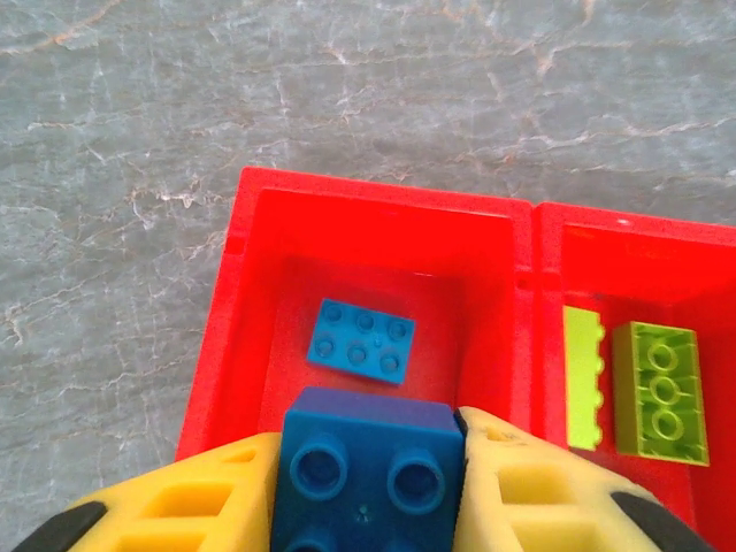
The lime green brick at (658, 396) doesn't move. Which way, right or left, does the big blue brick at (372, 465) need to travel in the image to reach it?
Right.
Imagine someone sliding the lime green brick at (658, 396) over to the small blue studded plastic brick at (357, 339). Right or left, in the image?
Left.
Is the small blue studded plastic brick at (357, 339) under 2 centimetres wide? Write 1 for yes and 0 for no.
0
